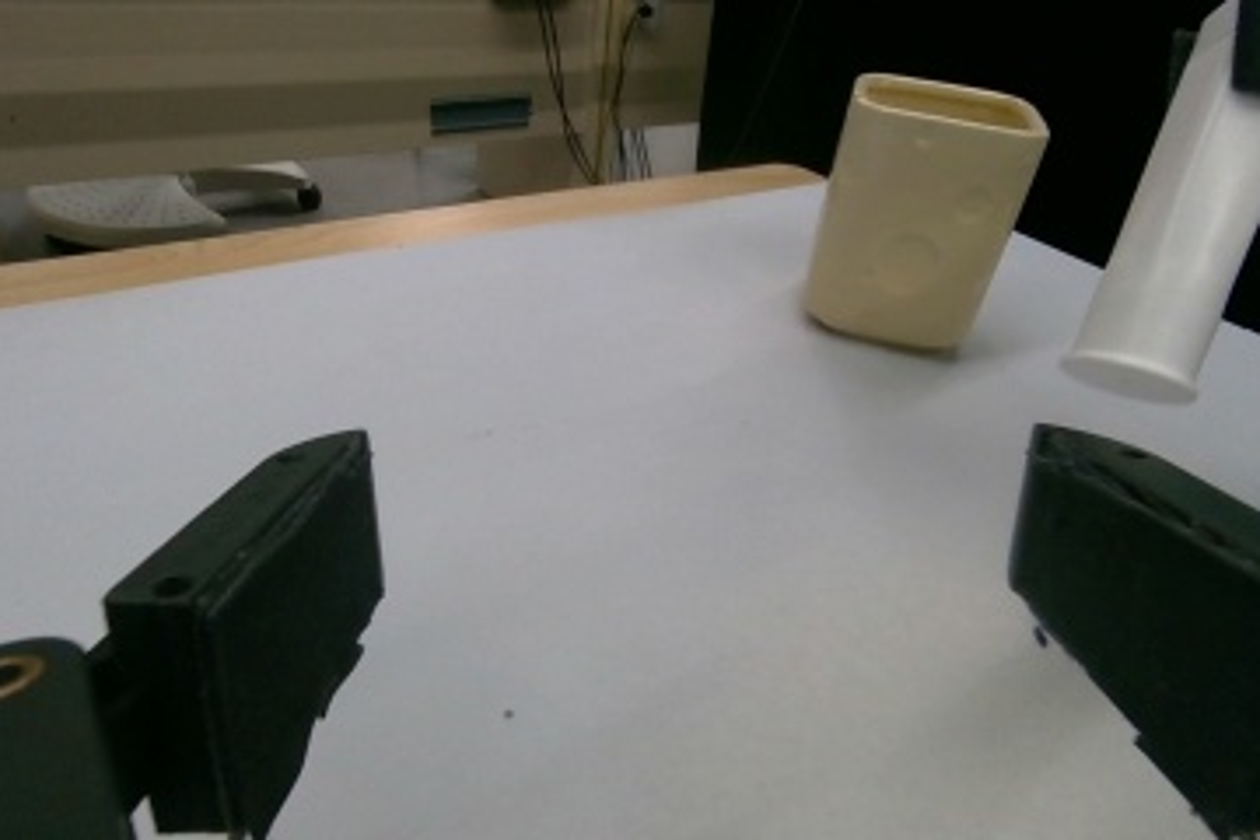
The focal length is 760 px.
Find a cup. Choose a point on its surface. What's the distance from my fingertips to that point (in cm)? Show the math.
Where the fingertips would meet: at (678, 470), depth: about 11.4 cm
Cup: at (922, 211), depth: about 33.1 cm
Forward = object depth - fingertip depth = 33.1 - 11.4 = 21.7 cm
Right of the fingertips: about 12.5 cm
Down from the fingertips: about -9.9 cm
Total distance = sqrt(forward^2 + right^2 + down^2) = sqrt(21.7^2 + 12.5^2 + (-9.9)^2) = 26.9 cm
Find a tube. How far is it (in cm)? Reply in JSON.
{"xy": [1184, 229], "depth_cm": 15.9}
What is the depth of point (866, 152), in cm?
32.8
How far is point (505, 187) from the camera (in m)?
2.017
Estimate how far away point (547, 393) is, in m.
0.320
